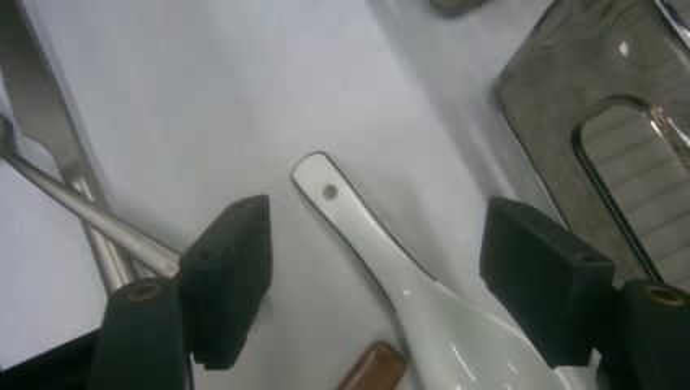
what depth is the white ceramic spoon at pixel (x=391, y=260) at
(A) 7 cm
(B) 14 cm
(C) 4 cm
B
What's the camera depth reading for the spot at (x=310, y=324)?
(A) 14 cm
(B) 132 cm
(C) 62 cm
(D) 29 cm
A
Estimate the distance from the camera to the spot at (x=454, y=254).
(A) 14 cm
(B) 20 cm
A
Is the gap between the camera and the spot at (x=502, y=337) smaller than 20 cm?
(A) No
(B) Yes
B
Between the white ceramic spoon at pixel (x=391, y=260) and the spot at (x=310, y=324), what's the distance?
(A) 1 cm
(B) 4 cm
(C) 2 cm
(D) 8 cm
B
